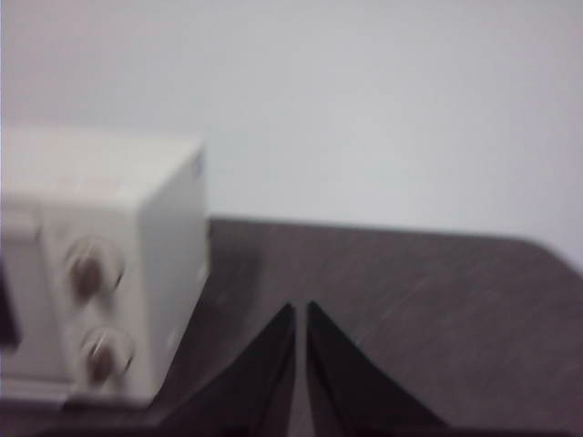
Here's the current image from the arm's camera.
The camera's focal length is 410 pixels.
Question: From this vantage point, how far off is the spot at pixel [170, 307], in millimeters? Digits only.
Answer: 341

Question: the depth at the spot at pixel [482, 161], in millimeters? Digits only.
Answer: 716

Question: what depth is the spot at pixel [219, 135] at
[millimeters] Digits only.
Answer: 700

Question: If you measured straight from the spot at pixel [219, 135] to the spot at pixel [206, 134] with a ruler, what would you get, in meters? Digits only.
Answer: 0.02

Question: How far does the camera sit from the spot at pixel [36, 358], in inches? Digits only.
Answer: 12

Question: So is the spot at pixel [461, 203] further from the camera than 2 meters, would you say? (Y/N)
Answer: N.

